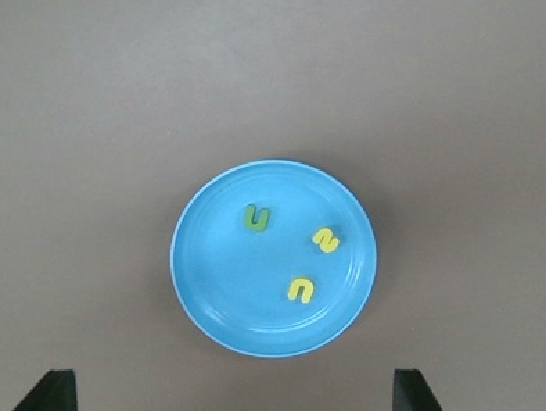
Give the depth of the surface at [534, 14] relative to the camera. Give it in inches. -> 19.7
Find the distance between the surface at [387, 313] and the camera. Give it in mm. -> 558
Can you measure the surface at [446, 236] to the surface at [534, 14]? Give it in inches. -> 9.0
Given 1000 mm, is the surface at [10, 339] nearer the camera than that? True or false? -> True
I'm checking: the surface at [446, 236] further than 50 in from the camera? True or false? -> False
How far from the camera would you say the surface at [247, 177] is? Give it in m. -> 0.515
